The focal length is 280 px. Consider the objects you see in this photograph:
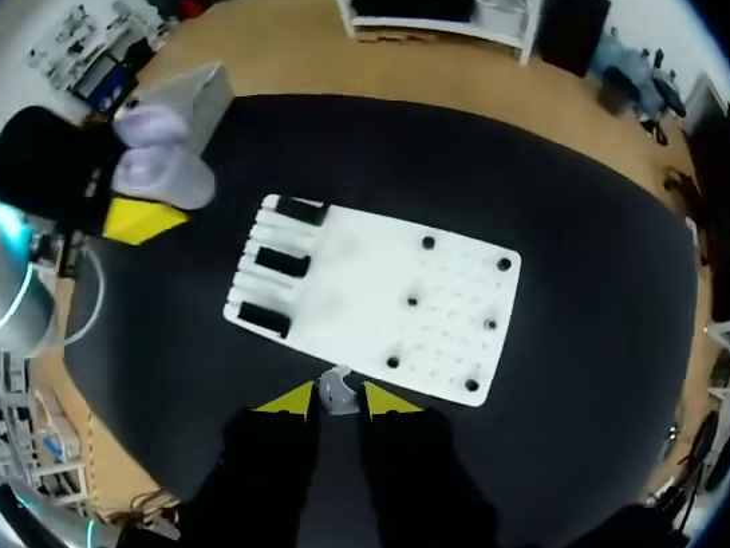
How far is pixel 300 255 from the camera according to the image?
0.299m

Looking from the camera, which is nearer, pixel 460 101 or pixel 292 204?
pixel 292 204

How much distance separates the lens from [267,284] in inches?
11.72

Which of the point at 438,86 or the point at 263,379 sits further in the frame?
the point at 438,86

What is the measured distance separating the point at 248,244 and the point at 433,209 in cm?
21.3

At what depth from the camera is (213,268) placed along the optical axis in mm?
320

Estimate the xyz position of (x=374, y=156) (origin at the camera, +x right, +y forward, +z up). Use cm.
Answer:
(1.2, 31.8, 14.1)

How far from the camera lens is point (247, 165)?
34.8 centimetres

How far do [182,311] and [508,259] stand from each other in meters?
0.390

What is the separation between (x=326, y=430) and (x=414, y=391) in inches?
3.98

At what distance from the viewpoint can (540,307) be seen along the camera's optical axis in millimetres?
253

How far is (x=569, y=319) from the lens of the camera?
0.245 m

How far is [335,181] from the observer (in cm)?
31.8

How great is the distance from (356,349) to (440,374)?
0.085 m

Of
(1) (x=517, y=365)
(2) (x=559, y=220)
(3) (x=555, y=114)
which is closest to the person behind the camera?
(1) (x=517, y=365)

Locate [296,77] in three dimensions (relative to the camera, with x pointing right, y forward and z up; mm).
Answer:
(-122, 430, 374)

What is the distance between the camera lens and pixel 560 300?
9.87 inches

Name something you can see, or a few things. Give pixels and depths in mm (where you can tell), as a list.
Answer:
- white board (378, 295): 277 mm
- small pale earbud (335, 386)
